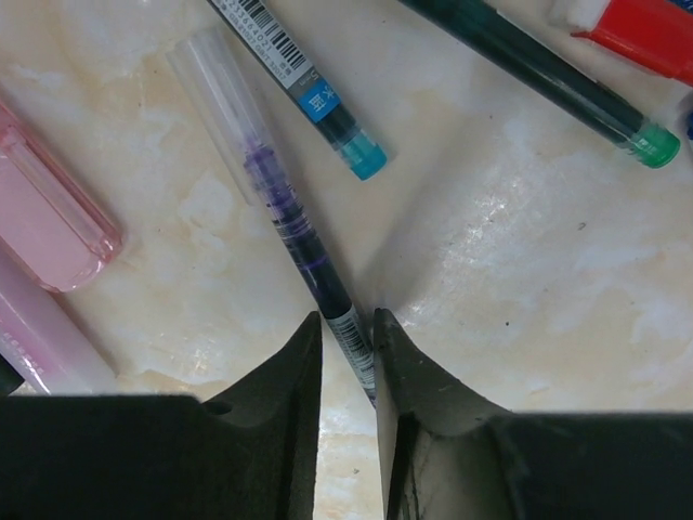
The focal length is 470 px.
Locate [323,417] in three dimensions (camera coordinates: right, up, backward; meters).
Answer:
(-0.008, -0.058, -0.172)

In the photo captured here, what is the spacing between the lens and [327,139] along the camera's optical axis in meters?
0.119

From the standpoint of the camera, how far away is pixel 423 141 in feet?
0.411

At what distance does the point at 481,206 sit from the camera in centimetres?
13.3

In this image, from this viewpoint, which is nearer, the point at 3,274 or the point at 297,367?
the point at 297,367

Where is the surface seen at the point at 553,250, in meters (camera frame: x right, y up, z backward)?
(0.062, 0.003, -0.139)

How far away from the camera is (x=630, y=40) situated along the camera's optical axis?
101 millimetres

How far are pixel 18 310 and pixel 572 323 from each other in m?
0.171

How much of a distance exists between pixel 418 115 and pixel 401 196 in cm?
2.3

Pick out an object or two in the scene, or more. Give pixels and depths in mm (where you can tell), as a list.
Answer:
- dark green pen (545,81): 111 mm
- red-capped marker (658,38): 101 mm
- purple pen (285,206): 125 mm
- clear cap (220,87)
- teal-tipped pen (317,103): 113 mm
- pink highlighter (3,195): 122 mm

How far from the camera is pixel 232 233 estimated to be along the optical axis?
0.457ft

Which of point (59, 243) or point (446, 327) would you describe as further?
point (446, 327)

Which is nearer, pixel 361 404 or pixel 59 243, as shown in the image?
pixel 59 243

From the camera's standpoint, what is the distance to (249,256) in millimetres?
143

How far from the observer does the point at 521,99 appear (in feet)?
0.392

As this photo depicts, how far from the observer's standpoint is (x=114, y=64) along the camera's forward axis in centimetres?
11.9

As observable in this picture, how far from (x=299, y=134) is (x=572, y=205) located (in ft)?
0.260

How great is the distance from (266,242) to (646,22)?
0.355ft
